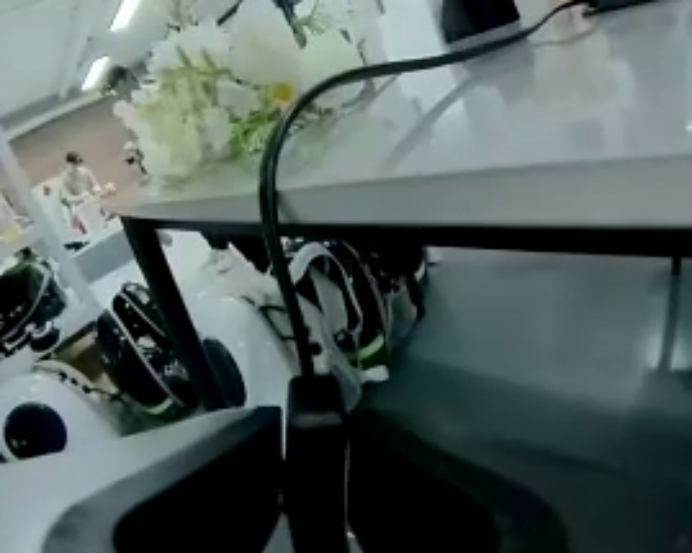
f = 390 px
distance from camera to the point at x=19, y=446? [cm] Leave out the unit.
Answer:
85.4
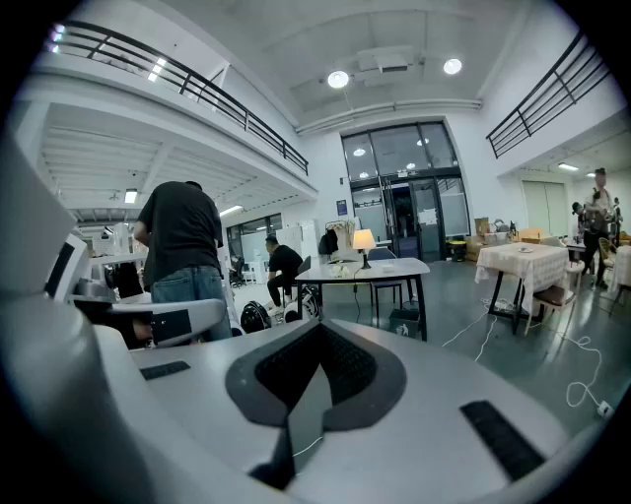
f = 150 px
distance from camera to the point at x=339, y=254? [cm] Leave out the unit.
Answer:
433.5
